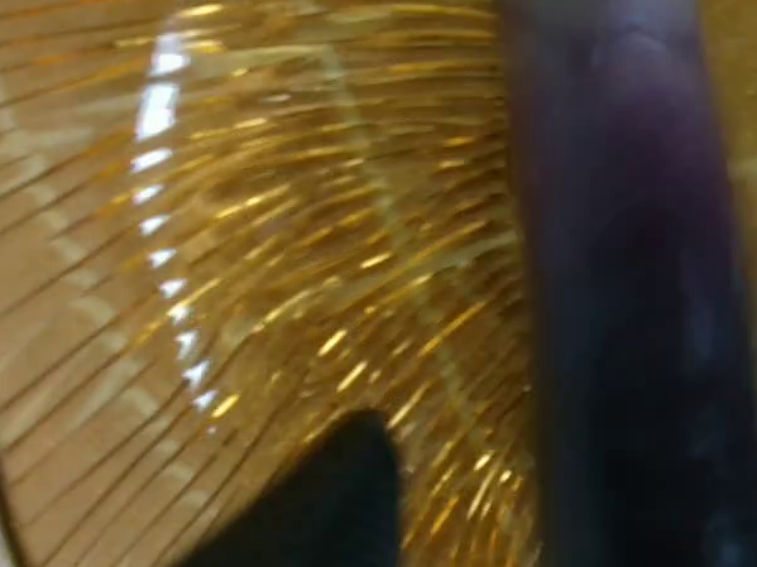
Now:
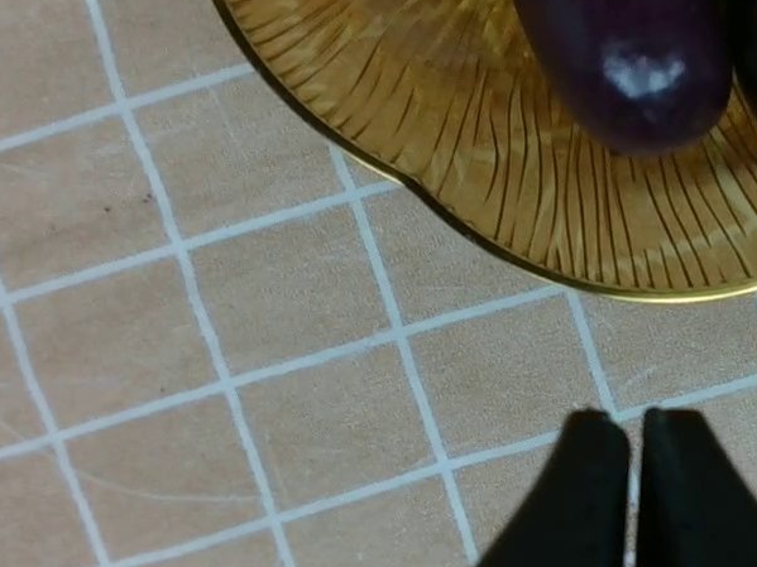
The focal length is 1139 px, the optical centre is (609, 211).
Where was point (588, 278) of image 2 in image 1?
out of view
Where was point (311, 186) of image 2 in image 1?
out of view
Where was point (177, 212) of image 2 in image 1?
out of view
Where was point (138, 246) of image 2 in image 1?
out of view
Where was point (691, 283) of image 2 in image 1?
out of view
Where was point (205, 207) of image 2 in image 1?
out of view
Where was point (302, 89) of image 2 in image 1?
out of view
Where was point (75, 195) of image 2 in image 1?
out of view
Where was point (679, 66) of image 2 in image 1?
out of view
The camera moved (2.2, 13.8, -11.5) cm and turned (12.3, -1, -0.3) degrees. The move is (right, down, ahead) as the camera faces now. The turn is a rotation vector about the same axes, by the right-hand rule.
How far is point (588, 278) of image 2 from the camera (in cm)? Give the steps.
In image 1: out of view, so can't triangulate
Depth: about 26.4 cm
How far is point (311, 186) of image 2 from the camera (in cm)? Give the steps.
In image 1: out of view, so can't triangulate
Depth: about 29.9 cm
